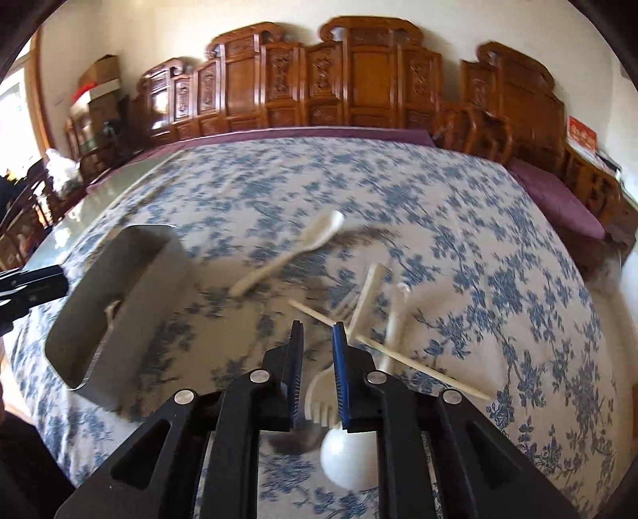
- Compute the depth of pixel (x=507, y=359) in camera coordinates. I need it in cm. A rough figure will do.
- 16 cm.
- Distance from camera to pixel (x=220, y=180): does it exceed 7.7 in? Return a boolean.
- True
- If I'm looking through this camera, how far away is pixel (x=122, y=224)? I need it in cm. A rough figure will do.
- 37 cm.
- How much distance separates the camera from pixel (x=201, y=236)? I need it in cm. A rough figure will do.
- 31 cm.
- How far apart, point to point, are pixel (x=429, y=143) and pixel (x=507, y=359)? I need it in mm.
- 964 mm.
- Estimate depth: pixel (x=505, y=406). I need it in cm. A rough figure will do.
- 14 cm.
